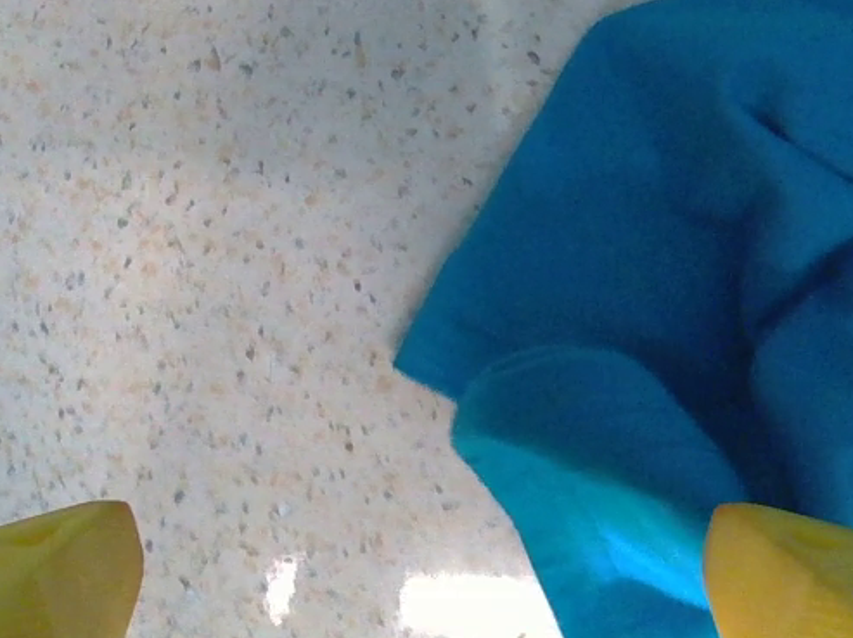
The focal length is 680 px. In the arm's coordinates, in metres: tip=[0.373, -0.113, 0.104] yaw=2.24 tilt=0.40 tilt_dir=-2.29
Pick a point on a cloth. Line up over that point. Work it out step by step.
Cloth: at (694, 310)
Going straight down, the gripper lands at: (446, 392)
Gap right in the picture ≈ 0.064 m
Gap up in the picture ≈ 0.023 m
Picture right, in the arm's axes = (cos(yaw), sin(yaw)) = (cos(2.24), sin(2.24)) = (-0.620, 0.784)
Picture up, in the arm's axes = (-sin(yaw), cos(yaw)) = (-0.784, -0.620)
Move = gap right · picture right + gap up · picture up = 0.064 · (-0.620, 0.784) + 0.023 · (-0.784, -0.620) = (-0.058, 0.036) m
New position = tip + move = (0.373, -0.113) + (-0.058, 0.036) = (0.315, -0.077) m
Distance to move = √((-0.058)² + 0.036²) = 0.068 m
Lined up already (within 0.02 m)? 0.068 ≥ 0.02, so no
